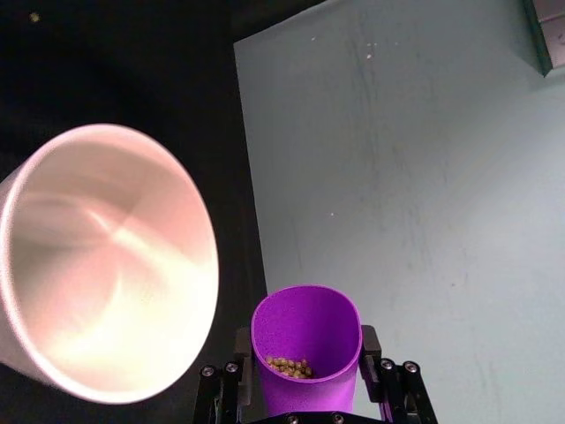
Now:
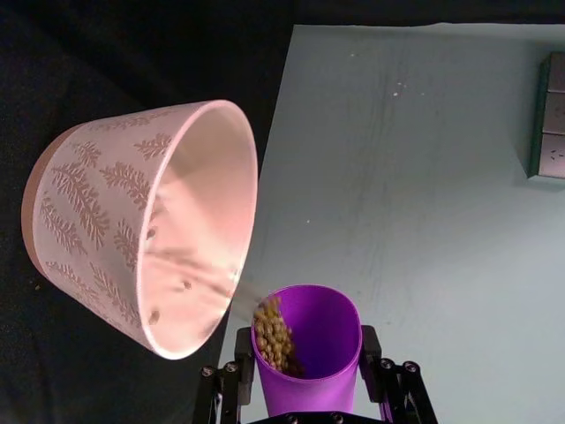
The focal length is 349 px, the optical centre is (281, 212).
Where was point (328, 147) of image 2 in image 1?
[324, 135]
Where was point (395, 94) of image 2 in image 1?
[369, 56]
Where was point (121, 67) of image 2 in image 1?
[26, 137]
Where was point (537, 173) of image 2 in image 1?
[551, 67]
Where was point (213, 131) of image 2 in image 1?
[120, 160]
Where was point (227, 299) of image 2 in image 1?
[206, 319]
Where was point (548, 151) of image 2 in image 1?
[555, 38]
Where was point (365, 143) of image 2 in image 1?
[358, 116]
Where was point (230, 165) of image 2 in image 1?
[164, 187]
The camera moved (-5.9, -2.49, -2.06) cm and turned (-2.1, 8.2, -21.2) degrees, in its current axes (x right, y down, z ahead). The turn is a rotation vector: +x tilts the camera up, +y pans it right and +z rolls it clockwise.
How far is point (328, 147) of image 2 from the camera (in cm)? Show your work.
In image 1: (324, 135)
Lens distortion: small
With the camera's turn undone = (324, 135) rotated by (2.1, -8.2, 21.2) degrees = (302, 134)
Disparity in x = 302 − 328 = -26 px
Pixels from centre = 302 − 281 = 21 px
Depth = (focal length × move right − pixels from centre × move ahead) ÷ disparity = (349 × (-5.9) − 21 × (-2.06)) ÷ (-26) = (-2059.1 − (-43.26)) ÷ (-26) = -2015.84 ÷ (-26) = 77.5 cm
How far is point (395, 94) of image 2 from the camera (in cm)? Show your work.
In image 1: (369, 56)
Lens distortion: small
With the camera's turn undone = (369, 56) rotated by (2.1, -8.2, 21.2) degrees = (371, 79)
Disparity in x = 371 − 395 = -24 px
Pixels from centre = 371 − 281 = 90 px
Depth = (focal length × move right − pixels from centre × move ahead) ÷ disparity = (349 × (-5.9) − 90 × (-2.06)) ÷ (-24) = (-2059.1 − (-185.4)) ÷ (-24) = -1873.7 ÷ (-24) = 78.1 cm
